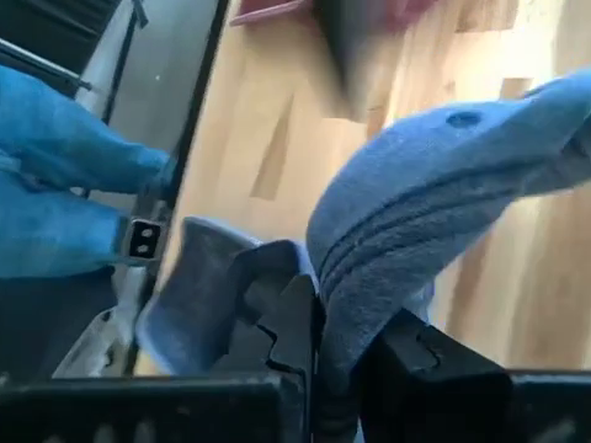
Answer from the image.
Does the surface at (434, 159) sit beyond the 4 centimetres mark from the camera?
Yes
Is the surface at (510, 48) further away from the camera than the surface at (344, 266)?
Yes
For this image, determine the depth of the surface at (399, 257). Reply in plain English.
Roughly 7.7 centimetres.
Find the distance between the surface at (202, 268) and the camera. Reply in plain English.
Its depth is about 41.0 centimetres.
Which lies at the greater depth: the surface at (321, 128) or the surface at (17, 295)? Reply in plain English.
It's the surface at (17, 295).
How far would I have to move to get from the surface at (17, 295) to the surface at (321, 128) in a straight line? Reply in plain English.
~114.0 centimetres
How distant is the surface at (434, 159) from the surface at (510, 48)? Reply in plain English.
Just about 30.4 centimetres.
